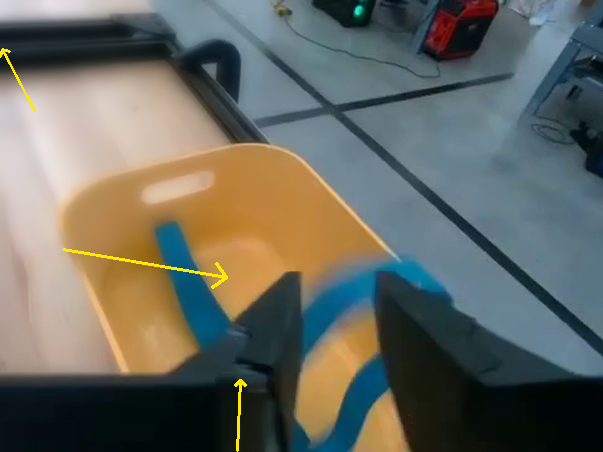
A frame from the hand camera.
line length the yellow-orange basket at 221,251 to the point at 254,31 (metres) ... 2.77
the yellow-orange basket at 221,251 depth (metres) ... 0.29
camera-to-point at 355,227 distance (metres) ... 0.23
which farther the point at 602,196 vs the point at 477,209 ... point at 602,196
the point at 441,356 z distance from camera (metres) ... 0.07
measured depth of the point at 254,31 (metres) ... 2.71
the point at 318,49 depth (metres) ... 2.69
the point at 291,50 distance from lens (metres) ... 2.60
